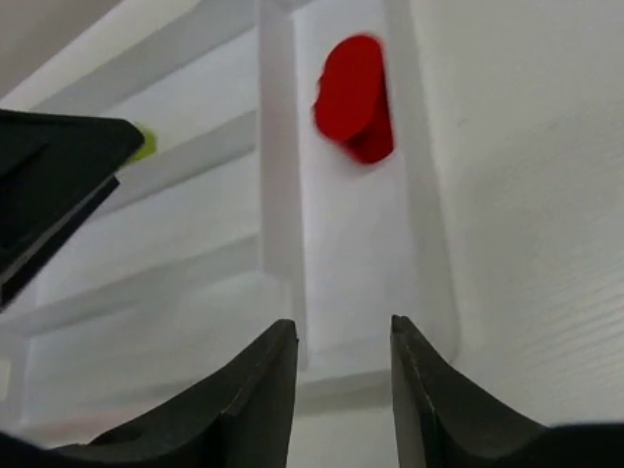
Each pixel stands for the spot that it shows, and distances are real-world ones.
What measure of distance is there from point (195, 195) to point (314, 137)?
0.097 meters

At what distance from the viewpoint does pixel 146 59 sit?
0.430m

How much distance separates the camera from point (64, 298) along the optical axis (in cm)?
43.2

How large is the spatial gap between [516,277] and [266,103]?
172 mm

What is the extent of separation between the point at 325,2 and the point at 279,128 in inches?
4.10

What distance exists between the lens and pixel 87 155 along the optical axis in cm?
21.7

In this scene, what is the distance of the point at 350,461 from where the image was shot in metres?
0.260

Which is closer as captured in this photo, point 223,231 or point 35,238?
point 35,238

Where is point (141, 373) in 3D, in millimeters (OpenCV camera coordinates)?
(-108, 90, 357)

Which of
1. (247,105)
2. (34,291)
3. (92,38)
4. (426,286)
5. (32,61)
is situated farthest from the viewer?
(32,61)

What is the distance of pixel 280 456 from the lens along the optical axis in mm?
116

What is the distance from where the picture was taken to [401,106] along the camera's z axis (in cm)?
26.4

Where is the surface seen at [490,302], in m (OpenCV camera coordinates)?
(0.082, 0.032, 0.245)

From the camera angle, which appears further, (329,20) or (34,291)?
(34,291)

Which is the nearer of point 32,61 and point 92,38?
point 92,38

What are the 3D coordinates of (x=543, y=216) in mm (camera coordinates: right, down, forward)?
(106, -8, 243)

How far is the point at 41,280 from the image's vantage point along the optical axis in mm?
460

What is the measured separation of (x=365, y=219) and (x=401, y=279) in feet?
0.138

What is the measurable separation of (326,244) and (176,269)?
0.095 m

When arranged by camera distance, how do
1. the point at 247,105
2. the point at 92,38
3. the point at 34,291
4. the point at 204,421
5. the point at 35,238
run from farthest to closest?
the point at 92,38, the point at 34,291, the point at 247,105, the point at 35,238, the point at 204,421

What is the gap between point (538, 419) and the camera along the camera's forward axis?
218 mm

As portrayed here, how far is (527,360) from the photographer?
22.8cm

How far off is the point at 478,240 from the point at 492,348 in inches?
2.06
